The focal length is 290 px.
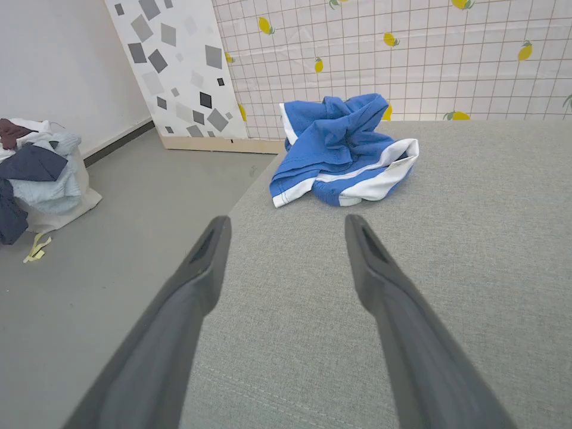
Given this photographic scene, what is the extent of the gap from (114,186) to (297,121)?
1.29 meters

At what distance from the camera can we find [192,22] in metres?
1.05

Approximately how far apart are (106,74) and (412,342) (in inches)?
80.43

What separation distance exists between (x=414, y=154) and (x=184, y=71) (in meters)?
1.18

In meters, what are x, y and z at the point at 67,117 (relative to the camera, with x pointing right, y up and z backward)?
(-1.163, 0.519, -1.454)

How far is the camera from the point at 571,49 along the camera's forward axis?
2.371ft

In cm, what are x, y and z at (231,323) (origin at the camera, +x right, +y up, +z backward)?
(-5.4, -10.7, -28.8)

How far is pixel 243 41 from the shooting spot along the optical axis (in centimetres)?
102.3

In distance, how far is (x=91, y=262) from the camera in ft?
3.15

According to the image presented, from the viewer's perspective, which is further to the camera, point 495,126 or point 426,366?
point 495,126

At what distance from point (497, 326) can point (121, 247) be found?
41.94 inches

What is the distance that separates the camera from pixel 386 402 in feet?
0.72

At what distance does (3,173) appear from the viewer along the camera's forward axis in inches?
37.16

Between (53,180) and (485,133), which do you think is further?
(53,180)

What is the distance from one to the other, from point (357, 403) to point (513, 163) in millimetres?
341

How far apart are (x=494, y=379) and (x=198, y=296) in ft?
0.79

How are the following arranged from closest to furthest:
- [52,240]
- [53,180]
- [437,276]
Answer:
[437,276] < [53,180] < [52,240]

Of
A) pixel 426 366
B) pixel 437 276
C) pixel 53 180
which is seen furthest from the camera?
pixel 53 180

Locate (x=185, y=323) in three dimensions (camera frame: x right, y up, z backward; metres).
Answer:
(-0.024, -0.026, -0.068)

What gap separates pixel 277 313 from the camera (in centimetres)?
28.3

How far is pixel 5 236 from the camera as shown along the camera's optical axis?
1025 millimetres

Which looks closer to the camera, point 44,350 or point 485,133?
point 485,133

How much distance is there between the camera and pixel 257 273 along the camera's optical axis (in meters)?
0.32
